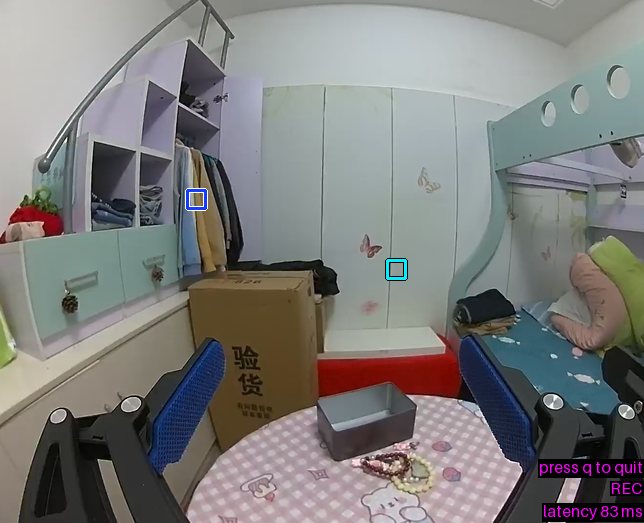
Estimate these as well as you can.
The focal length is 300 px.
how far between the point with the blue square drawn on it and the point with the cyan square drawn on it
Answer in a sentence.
The distance is about 115 cm.
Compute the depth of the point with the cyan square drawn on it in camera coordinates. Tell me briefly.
172 cm, roughly.
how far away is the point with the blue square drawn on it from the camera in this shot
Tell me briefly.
120 cm or so.
